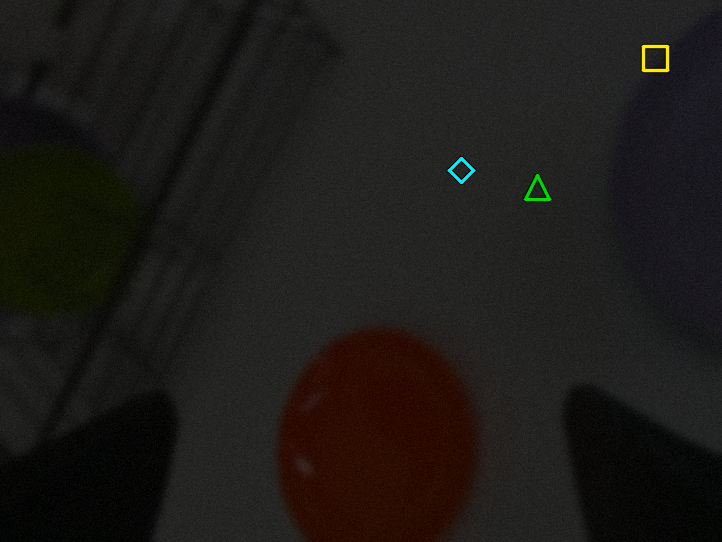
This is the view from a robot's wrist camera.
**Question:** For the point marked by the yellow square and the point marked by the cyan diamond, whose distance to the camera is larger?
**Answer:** point marked by the cyan diamond

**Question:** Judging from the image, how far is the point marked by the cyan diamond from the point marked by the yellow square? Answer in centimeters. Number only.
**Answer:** 13.4

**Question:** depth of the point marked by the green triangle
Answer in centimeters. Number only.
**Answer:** 42.0

